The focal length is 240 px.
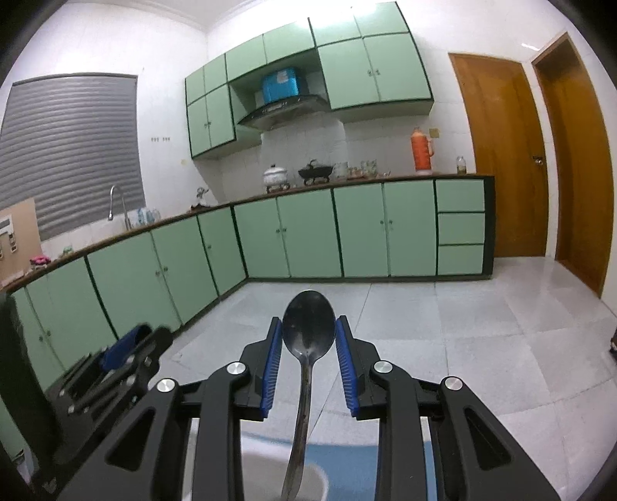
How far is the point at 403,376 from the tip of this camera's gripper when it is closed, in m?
0.07

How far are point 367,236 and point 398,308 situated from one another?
1.867 ft

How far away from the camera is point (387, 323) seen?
1250 mm

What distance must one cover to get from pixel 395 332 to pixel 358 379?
121.7 centimetres

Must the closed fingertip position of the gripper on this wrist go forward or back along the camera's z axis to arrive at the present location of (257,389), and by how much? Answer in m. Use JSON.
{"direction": "back", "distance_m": 0.061}

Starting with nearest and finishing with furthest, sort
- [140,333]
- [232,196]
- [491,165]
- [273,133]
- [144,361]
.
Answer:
[144,361] < [140,333] < [491,165] < [273,133] < [232,196]

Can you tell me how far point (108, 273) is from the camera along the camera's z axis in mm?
979

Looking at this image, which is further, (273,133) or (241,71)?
(273,133)

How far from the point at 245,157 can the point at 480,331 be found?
8.568 ft

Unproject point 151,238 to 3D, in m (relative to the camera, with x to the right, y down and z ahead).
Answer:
(-0.993, -0.149, 1.253)

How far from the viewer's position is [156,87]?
151.3cm

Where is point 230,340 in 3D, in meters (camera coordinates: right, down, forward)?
(-0.470, 0.473, 1.321)

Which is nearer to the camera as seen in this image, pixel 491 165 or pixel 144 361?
pixel 144 361

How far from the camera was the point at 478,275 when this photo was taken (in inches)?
56.31

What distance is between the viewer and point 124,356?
131 mm

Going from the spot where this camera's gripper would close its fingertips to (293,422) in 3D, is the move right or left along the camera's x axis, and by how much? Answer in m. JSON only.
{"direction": "left", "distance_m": 0.058}

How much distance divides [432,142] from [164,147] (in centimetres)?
248.3

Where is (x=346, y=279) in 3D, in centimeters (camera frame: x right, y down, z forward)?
(30.9, 14.6, 190.8)

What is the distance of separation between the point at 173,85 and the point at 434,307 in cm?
313.8

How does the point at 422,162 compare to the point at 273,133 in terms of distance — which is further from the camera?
the point at 273,133

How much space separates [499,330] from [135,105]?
10.477ft

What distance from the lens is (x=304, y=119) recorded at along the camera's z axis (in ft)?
6.59

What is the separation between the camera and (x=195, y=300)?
5.206 ft

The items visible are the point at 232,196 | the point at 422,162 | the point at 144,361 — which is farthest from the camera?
the point at 232,196

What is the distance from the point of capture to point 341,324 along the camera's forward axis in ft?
0.39

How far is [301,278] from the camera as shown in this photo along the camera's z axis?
2.01 m

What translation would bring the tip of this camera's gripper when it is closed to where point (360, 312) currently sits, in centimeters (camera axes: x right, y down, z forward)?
(31.7, 27.6, 128.7)
